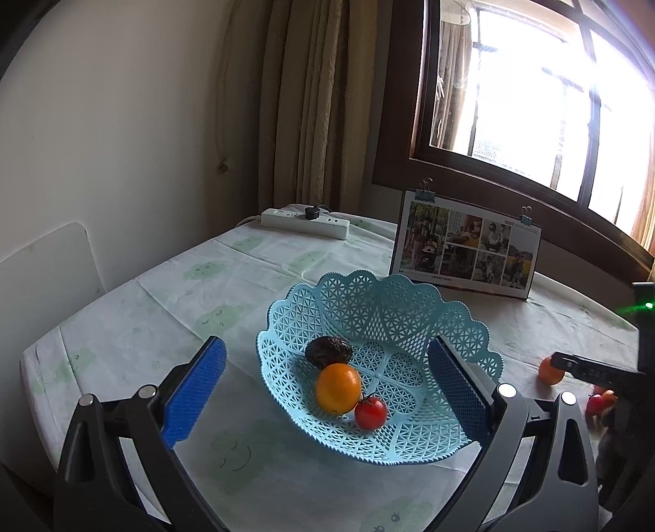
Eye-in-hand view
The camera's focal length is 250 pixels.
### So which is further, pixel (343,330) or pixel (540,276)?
pixel (540,276)

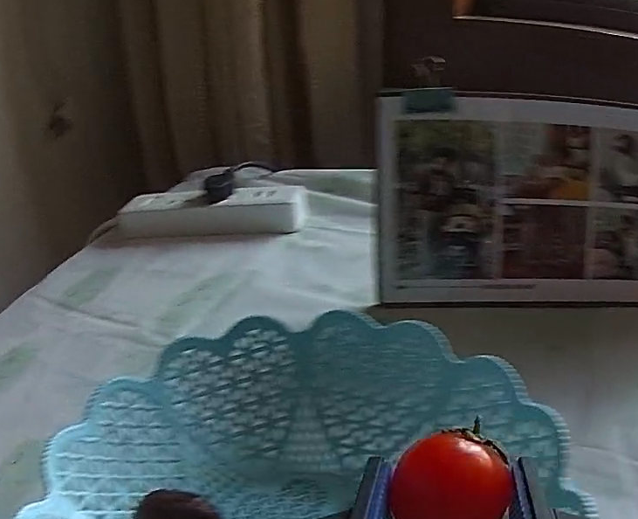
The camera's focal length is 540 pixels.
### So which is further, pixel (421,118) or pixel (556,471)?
pixel (421,118)

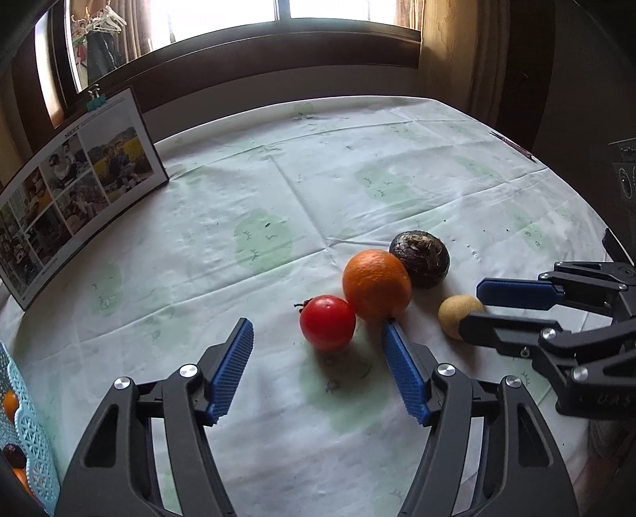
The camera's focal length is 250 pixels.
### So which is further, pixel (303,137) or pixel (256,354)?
pixel (303,137)

